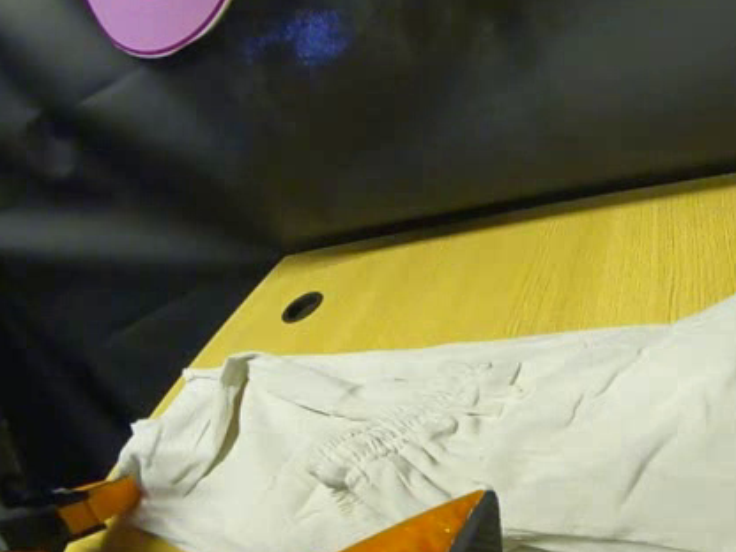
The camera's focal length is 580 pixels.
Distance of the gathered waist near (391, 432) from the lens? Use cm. 35.3
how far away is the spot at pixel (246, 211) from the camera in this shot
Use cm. 70.1
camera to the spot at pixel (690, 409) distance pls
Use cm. 22.9
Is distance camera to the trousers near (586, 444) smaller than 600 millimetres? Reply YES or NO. YES
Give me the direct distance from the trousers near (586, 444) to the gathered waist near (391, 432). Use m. 0.136
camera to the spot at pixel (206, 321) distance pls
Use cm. 80.4
